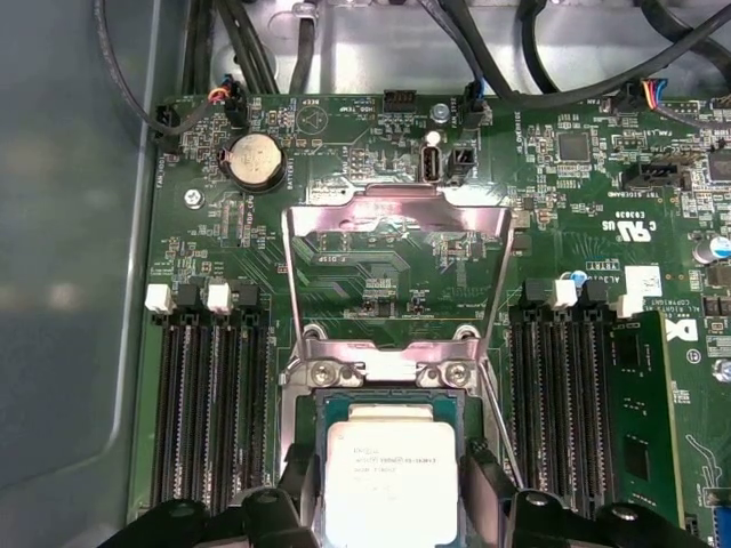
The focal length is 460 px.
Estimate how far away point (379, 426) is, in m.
0.151
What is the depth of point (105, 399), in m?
0.147
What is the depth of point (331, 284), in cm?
16.7
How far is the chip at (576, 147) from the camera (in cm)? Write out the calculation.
True size ≈ 1.2 cm
Edge pixels: (559, 147), (588, 147)
Size in pixels = 588 − 559 = 29 px
Distance = focal length × true size / size in pixels = 460 × 1.2 / 29 = 19.0 cm
